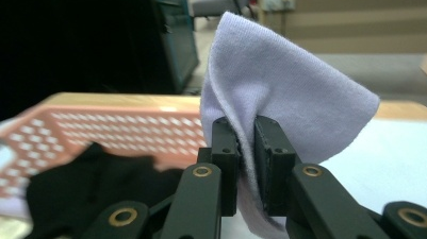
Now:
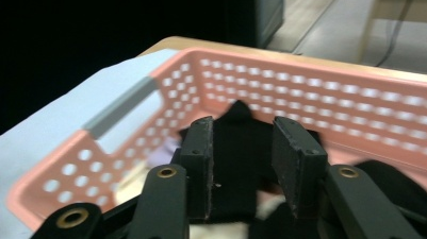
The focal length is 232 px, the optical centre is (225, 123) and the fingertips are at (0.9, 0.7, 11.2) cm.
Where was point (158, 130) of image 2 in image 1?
[11, 179]
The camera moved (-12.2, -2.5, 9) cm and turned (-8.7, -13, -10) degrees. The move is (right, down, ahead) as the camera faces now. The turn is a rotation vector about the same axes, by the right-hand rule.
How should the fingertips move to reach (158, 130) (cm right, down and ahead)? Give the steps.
In image 1: (11, 179)
Lens distortion: small
Without the rotation = (11, 179) rotated by (8.7, 13, 10) degrees = (92, 110)
Shift in x = 92 − 158 = -66 px
Pixels from centre = 92 − 225 = -133 px
Depth = (focal length × move right − pixels from centre × move ahead) ÷ shift = (232 × (-12.2) − (-133) × 9) ÷ (-66) = (-2830.4 − (-1197)) ÷ (-66) = -1633.4 ÷ (-66) = 24.7 cm
Right of the camera = (x − centre x) × depth ÷ focal length = (158 − 225) × 24.7 ÷ 232 = -7.1 cm
Down from the camera = (y − centre y) × depth ÷ focal length = (130 − 123) × 24.7 ÷ 232 = 0.7 cm
From the fingertips = (right, down, depth) − fingertips = (-7.1, 0.7, 24.7) − (0.9, 0.7, 11.2) = (-8.0, 0.0, 13.5) cm
Would closing now pinch that exact spot? no
